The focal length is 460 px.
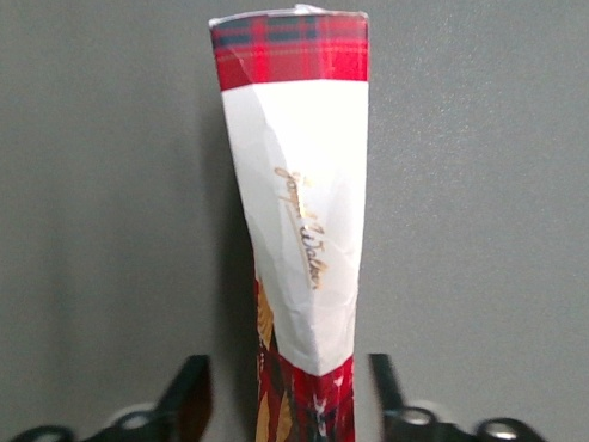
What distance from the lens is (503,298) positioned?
0.229 metres

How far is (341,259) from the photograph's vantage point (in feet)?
0.398

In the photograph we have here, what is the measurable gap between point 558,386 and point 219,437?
0.584 feet

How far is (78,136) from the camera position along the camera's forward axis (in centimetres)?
22.5

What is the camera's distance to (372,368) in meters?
0.143

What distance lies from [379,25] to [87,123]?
14.6 cm

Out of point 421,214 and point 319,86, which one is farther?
point 421,214

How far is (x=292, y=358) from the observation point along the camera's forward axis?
0.125m

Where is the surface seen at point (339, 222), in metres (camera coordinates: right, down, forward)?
(0.012, 0.000, 0.120)

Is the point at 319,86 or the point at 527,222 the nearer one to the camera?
the point at 319,86

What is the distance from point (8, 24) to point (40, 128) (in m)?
0.048

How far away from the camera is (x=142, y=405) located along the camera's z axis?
0.780 ft

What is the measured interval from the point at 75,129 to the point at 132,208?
1.78 inches

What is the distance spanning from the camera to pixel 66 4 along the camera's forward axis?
8.62 inches

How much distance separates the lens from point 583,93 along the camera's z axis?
218 millimetres

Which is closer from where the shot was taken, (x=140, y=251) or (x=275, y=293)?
(x=275, y=293)

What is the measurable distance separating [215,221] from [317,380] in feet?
0.401

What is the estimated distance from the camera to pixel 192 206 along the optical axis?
0.746 ft

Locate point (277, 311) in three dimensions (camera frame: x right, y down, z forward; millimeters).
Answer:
(-4, 24, 126)

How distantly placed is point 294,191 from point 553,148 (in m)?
0.167

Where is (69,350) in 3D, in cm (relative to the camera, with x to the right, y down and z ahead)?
(-11.2, 6.5, 23.5)
